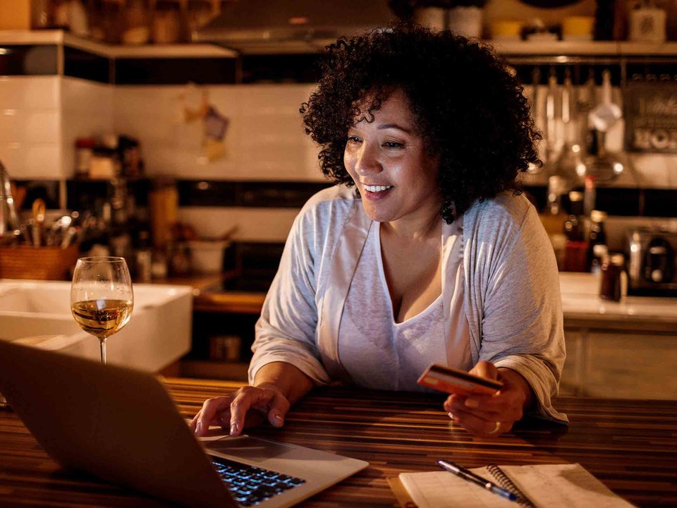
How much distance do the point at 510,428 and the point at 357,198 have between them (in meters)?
0.64

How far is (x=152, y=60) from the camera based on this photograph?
11.7ft

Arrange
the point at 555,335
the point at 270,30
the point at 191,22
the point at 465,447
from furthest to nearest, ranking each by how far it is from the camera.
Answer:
1. the point at 191,22
2. the point at 270,30
3. the point at 555,335
4. the point at 465,447

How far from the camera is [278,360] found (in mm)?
1471

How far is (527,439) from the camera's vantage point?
1.18m

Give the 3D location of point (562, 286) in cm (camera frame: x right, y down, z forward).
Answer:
(83, 12, 305)

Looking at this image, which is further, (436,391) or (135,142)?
(135,142)

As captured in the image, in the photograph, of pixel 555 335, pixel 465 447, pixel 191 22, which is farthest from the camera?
pixel 191 22

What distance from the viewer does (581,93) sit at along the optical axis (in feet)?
10.8

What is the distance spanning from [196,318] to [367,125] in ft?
6.16

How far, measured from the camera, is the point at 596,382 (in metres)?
2.75

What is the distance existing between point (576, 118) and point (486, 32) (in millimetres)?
499

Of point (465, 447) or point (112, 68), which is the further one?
point (112, 68)

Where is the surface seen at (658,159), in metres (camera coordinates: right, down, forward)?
(1.28, -0.38, 3.30)

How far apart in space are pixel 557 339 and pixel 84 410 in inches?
33.5

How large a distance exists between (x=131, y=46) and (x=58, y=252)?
3.44 feet

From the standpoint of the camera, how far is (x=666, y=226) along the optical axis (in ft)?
10.8

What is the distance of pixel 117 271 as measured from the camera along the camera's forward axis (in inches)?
48.7

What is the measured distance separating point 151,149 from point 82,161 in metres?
0.41

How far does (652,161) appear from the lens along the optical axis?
3.30 metres

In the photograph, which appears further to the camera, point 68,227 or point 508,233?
point 68,227

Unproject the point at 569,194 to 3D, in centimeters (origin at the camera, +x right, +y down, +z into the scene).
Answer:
(93, -24, 333)

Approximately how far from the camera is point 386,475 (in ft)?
3.32
